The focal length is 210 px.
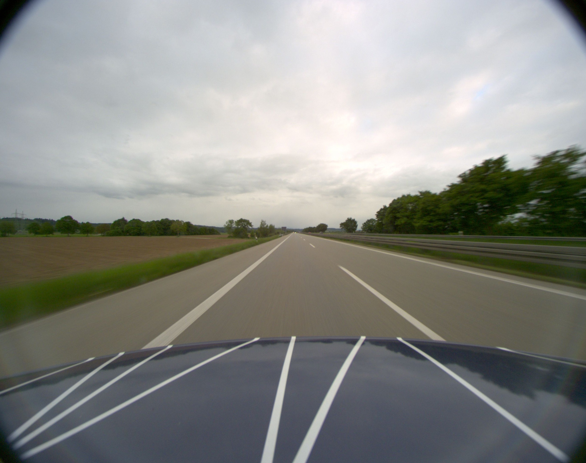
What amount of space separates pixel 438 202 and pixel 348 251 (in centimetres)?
3549

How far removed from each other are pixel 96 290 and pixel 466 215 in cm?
4421

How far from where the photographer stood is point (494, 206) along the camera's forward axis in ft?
98.2

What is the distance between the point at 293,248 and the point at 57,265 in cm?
2744

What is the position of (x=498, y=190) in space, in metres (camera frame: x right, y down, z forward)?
(28.11, -5.98, 28.24)

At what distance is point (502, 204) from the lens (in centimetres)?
3029

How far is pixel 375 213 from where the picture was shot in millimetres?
66393

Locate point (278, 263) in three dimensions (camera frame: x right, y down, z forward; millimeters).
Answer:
(-844, 1592, 10886)

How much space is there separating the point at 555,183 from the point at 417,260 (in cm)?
2481

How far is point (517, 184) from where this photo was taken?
23.9m

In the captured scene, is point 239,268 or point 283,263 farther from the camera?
point 283,263

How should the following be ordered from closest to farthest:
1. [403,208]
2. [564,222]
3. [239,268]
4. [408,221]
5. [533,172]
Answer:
[239,268]
[533,172]
[564,222]
[408,221]
[403,208]

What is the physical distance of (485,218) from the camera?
30.0 metres

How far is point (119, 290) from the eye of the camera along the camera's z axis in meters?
6.00

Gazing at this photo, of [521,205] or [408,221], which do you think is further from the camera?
[408,221]

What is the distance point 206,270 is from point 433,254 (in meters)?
12.0

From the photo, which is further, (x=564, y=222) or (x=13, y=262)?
(x=13, y=262)

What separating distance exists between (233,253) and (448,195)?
36695 millimetres

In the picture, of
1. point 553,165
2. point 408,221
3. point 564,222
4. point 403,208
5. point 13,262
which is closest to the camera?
point 553,165

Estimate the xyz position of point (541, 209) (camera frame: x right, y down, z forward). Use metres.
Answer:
(30.18, -3.01, 25.10)

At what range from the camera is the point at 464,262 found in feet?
30.3

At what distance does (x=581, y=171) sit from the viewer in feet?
72.7

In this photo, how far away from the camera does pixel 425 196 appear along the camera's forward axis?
43846mm
